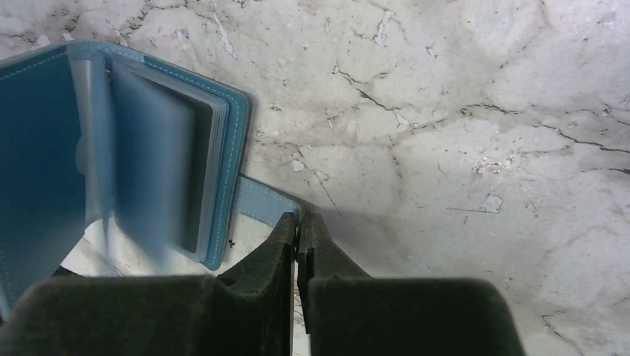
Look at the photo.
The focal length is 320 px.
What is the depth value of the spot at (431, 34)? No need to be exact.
11 centimeters.
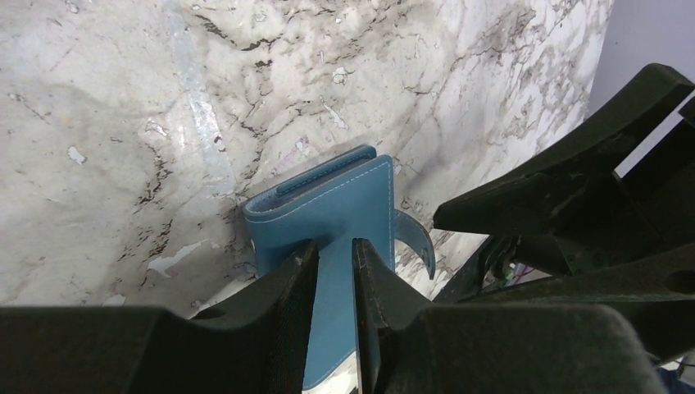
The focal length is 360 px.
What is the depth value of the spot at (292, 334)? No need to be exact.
9 centimeters.
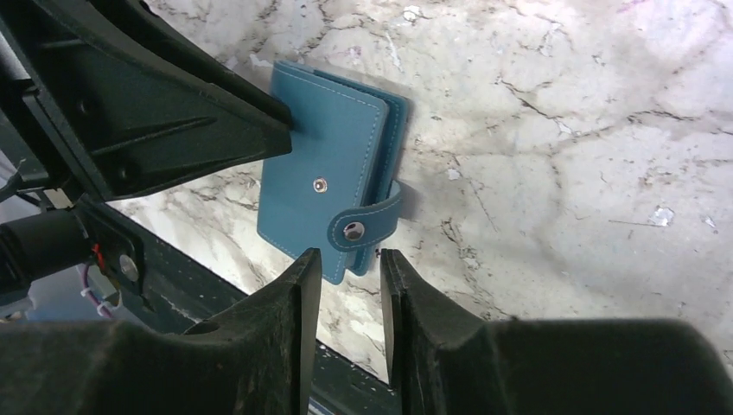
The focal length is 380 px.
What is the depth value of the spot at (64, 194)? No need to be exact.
15 centimeters.
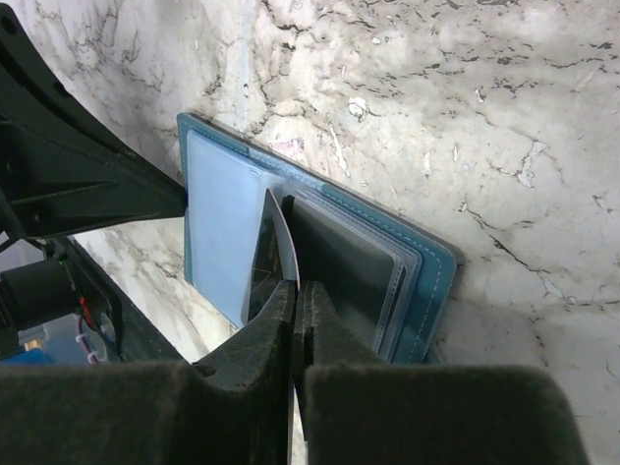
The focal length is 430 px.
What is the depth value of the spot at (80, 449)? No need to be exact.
3 centimeters.
